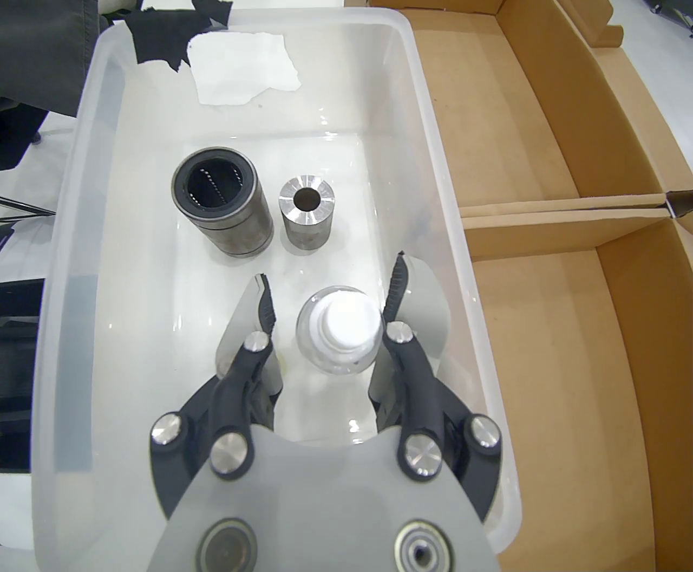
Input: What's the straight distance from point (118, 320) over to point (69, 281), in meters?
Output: about 0.05 m
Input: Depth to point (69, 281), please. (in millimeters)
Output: about 118 mm
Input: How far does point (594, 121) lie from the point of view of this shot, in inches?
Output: about 9 in
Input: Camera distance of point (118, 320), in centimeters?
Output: about 16 cm
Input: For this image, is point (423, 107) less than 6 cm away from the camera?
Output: no
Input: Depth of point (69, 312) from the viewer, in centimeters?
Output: about 12 cm
